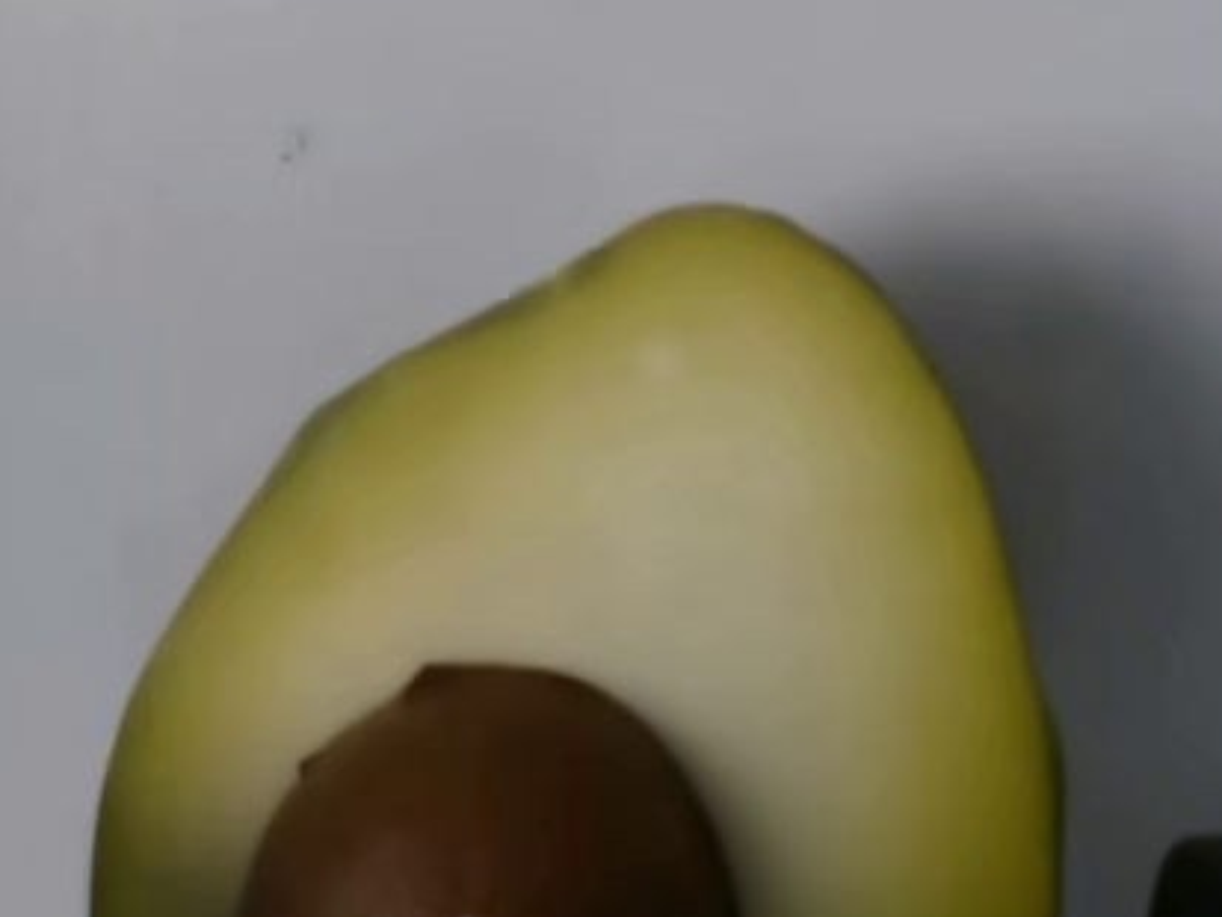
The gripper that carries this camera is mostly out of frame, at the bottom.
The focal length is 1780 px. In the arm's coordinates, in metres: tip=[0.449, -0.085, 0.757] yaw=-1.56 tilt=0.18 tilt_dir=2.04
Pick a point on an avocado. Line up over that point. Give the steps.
Avocado: pixel (605, 738)
Spot straight below the gripper: (431, 910)
Error right in the image ≈ 0.011 m
Error up in the image ≈ 0.020 m
Image right, in the arm's axes = (cos(yaw), sin(yaw)) = (cos(-1.56), sin(-1.56)) = (0.011, -1.000)
Image up, in the arm's axes = (-sin(yaw), cos(yaw)) = (1.000, 0.011)
Move = error right * image right + error up * image up = 0.011 * (0.011, -1.000) + 0.020 * (1.000, 0.011) = (0.020, -0.011) m
Target = tip + move = (0.449, -0.085) + (0.020, -0.011) = (0.469, -0.096) m
Distance to move = sqrt(0.020^2 + (-0.011)^2) = 0.023 m
Lined up before the move (within 0.02 m)? 0.023 >= 0.02, so no
